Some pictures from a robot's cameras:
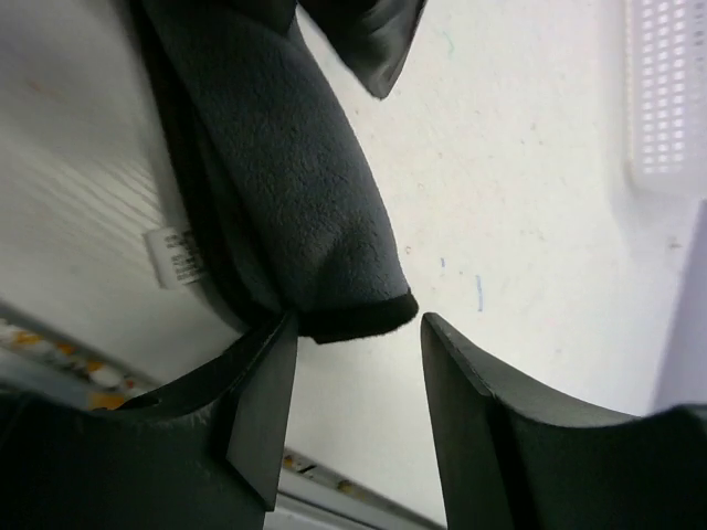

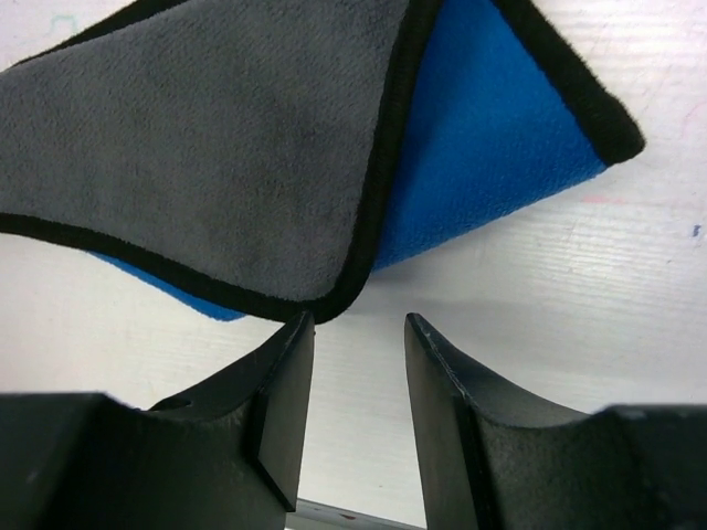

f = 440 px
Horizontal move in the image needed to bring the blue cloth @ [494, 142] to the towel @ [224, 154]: left.
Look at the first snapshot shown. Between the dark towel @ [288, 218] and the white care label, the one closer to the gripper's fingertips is the dark towel.
